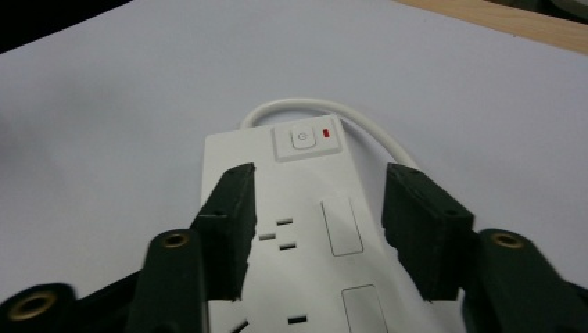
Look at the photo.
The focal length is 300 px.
[request] The red light at <326, 131> closer than 30 cm to the lens? Reply YES or NO.
[reply] YES.
[request] At what distance from the camera does the switch at <303, 139> appear, in centimetres? Tell me briefly.
[reply] Around 17.4 cm.
[request] Identify whichever of the point at <27, 79> and the point at <339, 168> lies farther from the camera. Tell me briefly.
[reply] Farther: the point at <27, 79>
[request] Depth reading at the point at <445, 146>, in centimetres? Tell me briefly.
[reply] 19.5 cm.
[request] Need to know the nearer one: the point at <210, 236> or the point at <383, 315>. Tell me briefly.
[reply] The point at <210, 236> is nearer the lens.
[request] Compute the depth of the point at <226, 233> in camera coordinates. In centimetres, please. Tell me briefly.
[reply] Around 7.0 cm.
[request] How much distance separates the camera from the point at <372, 50>, in centimetres? Tell me briefly.
[reply] Roughly 27.0 cm.
